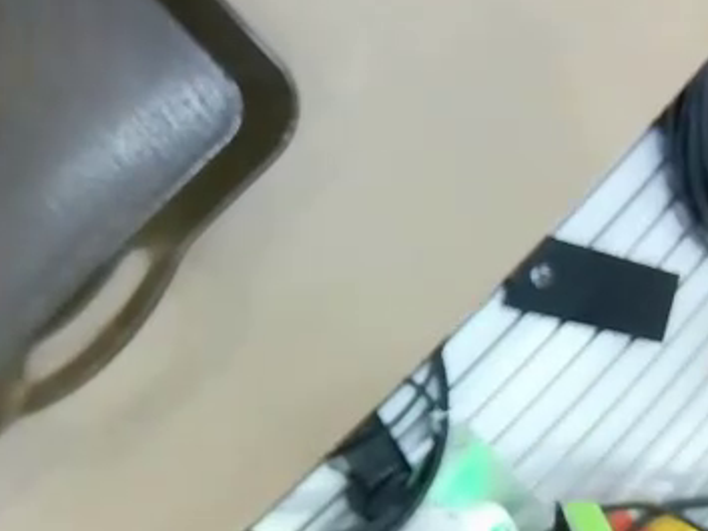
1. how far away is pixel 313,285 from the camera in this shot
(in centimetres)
Around 35.6 cm.
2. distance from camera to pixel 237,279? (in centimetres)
Around 34.3 cm.
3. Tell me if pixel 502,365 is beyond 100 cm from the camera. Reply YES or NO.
NO.
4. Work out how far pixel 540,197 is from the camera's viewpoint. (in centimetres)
Around 39.3 cm.
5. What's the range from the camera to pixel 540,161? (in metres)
Around 0.393 m.
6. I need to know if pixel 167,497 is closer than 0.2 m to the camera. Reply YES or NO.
NO.
